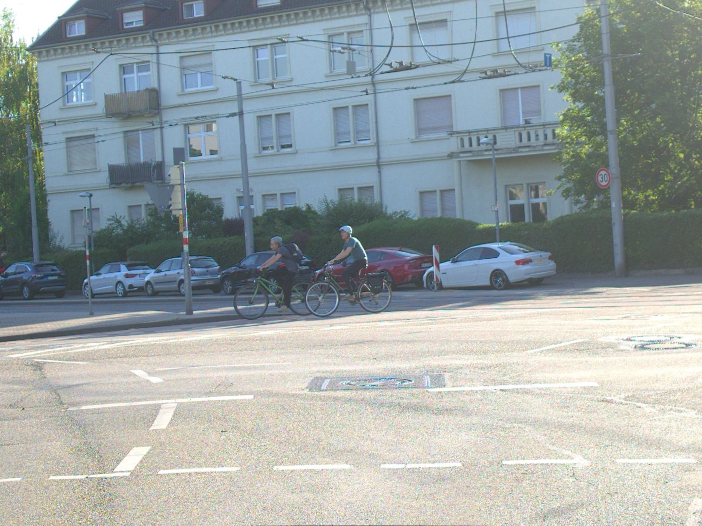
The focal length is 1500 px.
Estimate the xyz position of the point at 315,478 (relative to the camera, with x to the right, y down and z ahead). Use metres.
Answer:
(-0.21, 1.29, 9.07)

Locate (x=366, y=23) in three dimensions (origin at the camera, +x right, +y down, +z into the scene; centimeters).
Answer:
(73, -1140, 7205)

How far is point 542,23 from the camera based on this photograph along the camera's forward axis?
67792 millimetres

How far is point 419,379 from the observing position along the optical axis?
571 inches

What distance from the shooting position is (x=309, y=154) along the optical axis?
7406 cm

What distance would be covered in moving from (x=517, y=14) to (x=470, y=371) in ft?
181

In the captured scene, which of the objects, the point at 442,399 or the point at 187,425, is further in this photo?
the point at 442,399

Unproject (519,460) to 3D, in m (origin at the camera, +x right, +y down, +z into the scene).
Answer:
(1.09, 1.27, 9.75)

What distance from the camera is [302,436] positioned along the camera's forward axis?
431 inches

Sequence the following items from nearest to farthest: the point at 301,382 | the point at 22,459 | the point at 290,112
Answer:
the point at 22,459, the point at 301,382, the point at 290,112

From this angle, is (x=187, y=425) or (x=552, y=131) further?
(x=552, y=131)

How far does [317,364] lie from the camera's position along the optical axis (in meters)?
16.5

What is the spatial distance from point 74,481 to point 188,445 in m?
1.36

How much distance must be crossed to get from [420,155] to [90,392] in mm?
57069

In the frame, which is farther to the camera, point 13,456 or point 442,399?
point 442,399

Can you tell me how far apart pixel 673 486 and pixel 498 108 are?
61050mm

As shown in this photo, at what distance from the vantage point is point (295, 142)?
245 feet

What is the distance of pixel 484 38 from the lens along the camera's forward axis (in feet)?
226

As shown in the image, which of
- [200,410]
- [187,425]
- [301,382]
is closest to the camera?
[187,425]

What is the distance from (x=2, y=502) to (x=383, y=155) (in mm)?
63665

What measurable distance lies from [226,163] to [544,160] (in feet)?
57.2

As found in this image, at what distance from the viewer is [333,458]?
32.4ft

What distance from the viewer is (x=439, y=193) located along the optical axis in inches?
2788
